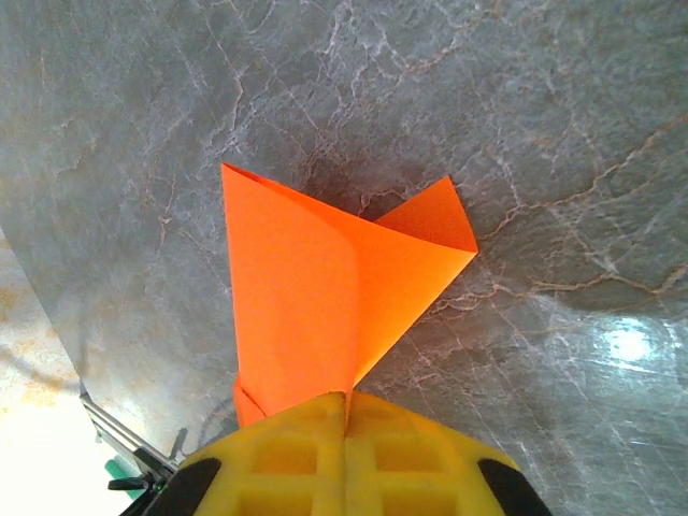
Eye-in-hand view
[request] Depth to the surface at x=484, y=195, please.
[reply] Approximately 3.9 in.
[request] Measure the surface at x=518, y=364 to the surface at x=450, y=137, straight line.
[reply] About 2.4 in.
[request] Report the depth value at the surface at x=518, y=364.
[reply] I'd estimate 4.4 in.
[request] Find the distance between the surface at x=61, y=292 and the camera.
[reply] Roughly 17.1 in.
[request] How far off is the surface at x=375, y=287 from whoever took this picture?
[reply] Close to 4.1 in.
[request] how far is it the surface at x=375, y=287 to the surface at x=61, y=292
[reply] Estimated: 17.7 in.
